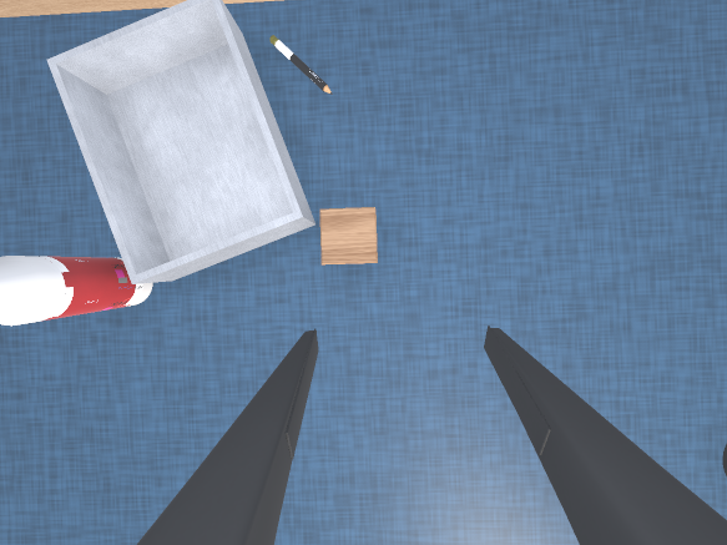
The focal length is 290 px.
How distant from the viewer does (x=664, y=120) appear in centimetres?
32.5

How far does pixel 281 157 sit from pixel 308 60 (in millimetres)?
150

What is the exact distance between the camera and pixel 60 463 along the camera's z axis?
387mm

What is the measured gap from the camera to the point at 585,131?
13.04 inches

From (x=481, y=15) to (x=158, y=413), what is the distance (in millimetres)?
631

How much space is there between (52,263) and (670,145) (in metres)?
0.662

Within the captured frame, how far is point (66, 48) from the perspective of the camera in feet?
1.211

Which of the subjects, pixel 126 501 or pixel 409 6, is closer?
pixel 409 6

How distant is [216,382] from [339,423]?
16.2 centimetres

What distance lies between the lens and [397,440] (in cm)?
35.8

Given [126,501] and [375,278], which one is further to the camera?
[126,501]

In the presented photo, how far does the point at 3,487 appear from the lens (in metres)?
0.393

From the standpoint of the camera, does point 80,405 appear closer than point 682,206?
No

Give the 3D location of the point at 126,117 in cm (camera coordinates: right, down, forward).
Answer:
(-29.3, -19.2, 36.4)

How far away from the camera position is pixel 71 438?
0.385 meters

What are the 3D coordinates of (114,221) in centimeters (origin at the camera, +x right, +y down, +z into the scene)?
(-26.0, -5.4, 31.0)

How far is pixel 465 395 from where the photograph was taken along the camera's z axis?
0.351 m
